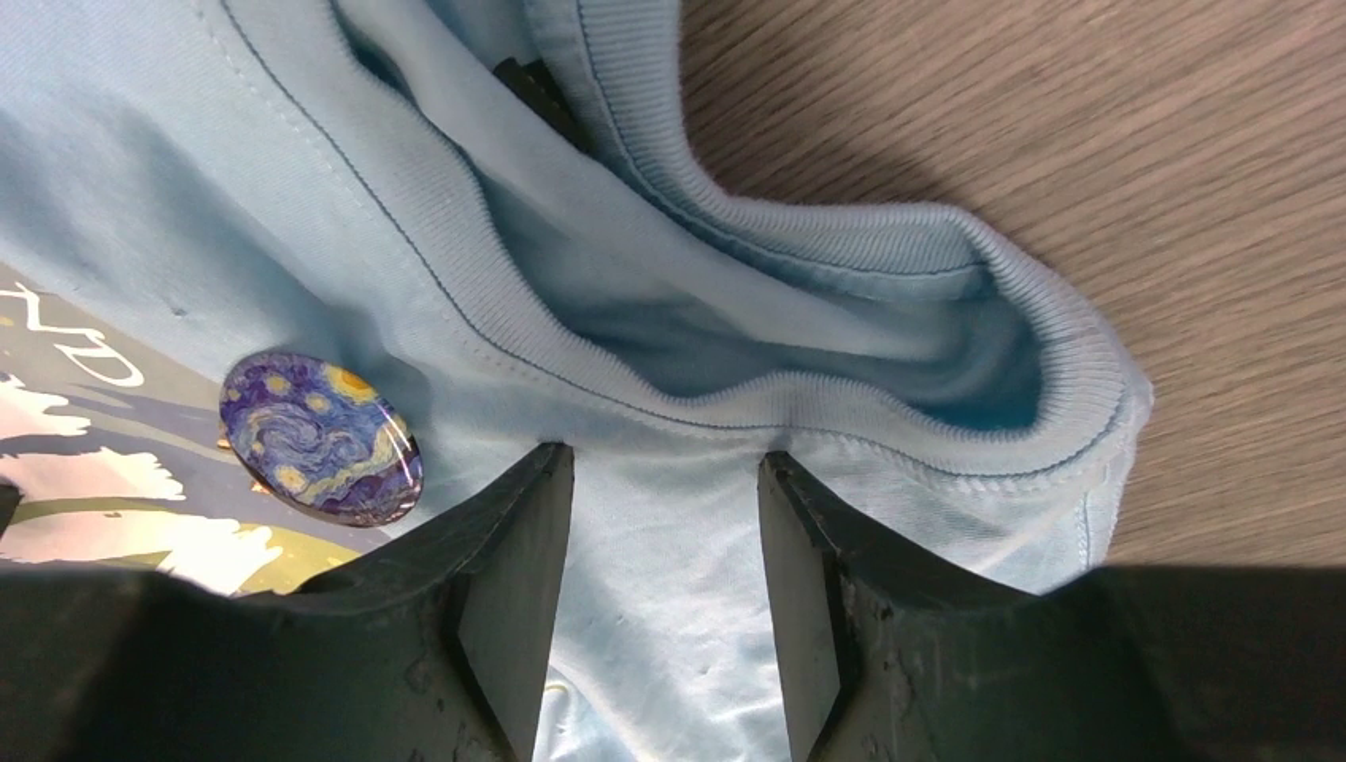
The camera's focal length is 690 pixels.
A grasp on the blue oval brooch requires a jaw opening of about 0.045 metres.
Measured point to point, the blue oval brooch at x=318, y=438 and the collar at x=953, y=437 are 0.126 metres apart.
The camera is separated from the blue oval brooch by 0.143 metres.
